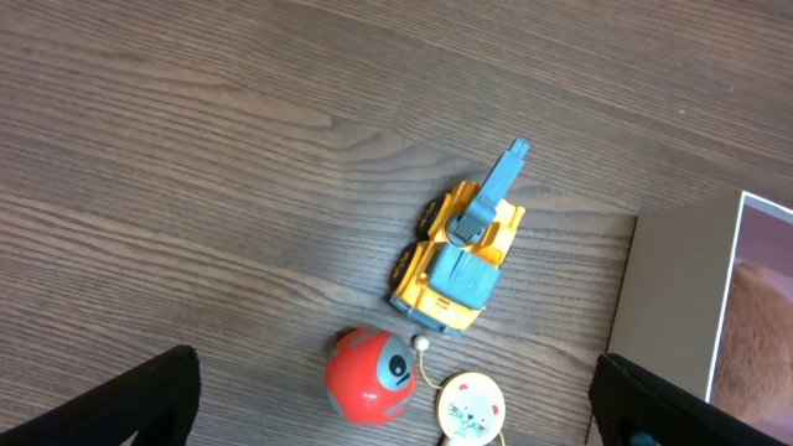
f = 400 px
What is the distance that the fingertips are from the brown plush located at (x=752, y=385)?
Distance is 0.283 m.
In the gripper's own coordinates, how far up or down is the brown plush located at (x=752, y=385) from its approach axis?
Shift 0.131 m down.
